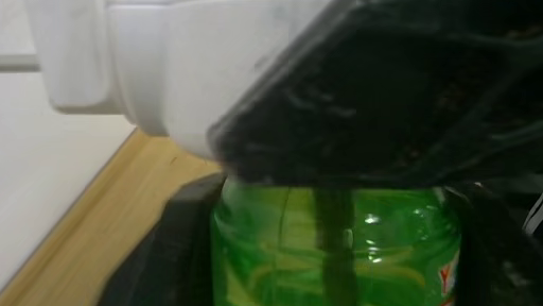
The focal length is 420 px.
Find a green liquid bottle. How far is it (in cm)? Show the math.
Pixel: (308, 298)
Endpoints: (214, 289), (452, 300)
Apparent size = √((452 − 214)² + (300 − 289)²) = 238 px
Actual size ≈ 3.8 cm
Distance from the camera = focal length × actual size ÷ apparent size = 420 × 3.8 ÷ 238 = 6.7 cm
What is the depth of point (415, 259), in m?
0.062
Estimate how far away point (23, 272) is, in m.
0.242
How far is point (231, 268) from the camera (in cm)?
6.7
